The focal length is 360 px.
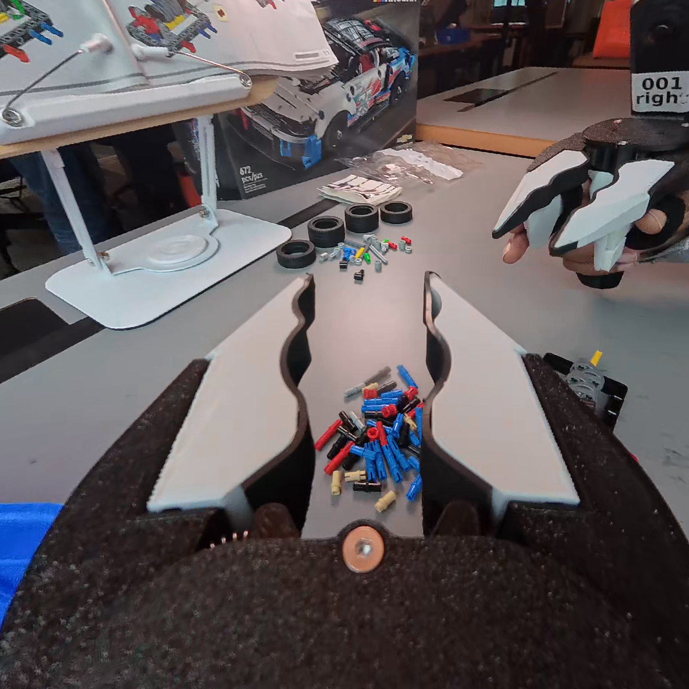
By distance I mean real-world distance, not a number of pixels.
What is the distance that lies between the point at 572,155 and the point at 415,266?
177 mm

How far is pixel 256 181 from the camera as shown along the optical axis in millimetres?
548

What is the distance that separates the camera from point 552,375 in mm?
84

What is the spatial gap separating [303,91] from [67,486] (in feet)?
1.78

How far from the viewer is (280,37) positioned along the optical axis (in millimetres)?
374

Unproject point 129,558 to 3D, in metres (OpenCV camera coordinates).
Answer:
(-0.031, 0.031, 0.061)

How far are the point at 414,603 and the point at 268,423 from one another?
0.04m

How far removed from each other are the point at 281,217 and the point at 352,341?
0.27m

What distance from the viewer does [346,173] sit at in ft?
2.02

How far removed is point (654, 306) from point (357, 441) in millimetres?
296

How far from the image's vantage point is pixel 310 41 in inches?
15.98

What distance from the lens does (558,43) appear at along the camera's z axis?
283.2cm

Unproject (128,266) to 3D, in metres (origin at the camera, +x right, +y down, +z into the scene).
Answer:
(-0.228, -0.088, 0.410)

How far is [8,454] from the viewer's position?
0.26 metres

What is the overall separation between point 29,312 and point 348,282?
0.999ft

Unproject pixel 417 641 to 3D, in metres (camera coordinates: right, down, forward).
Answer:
(0.009, 0.035, 0.046)

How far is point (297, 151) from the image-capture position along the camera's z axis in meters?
0.56

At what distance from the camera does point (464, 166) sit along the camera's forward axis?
0.58m
